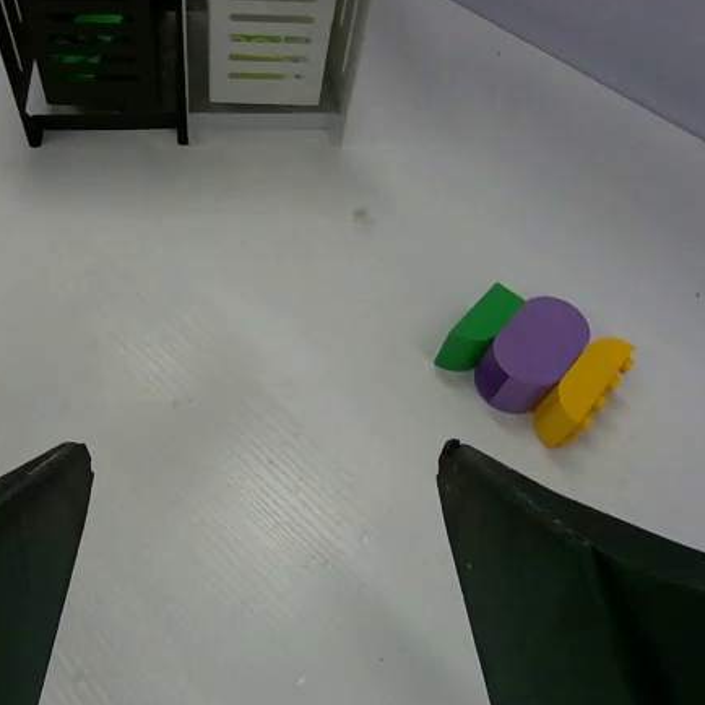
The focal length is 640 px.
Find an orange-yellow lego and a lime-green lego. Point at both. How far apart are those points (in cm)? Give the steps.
Orange-yellow lego: at (564, 415), depth ≈ 31.1 cm
Lime-green lego: at (473, 333), depth ≈ 32.9 cm
Offset in the image plane ≈ 5.6 cm
Depth offset = 32.9 − 31.1 = 1.8 cm
Straight-line distance = √(offset in the image plane² + depth offset²) = √(5.6² + 1.8²) = 5.9 cm
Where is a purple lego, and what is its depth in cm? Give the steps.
Location: (546, 337)
Edges: (489, 403), (572, 306)
Size in pixels = √((572 − 489)² + (403 − 306)²) = 128 px
Real size ≈ 6.9 cm
Depth = focal length × real size ÷ size in pixels = 640 × 6.9 ÷ 128 = 34.5 cm
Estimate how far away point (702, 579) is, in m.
0.069
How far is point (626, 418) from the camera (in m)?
0.344
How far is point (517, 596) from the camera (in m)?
0.101
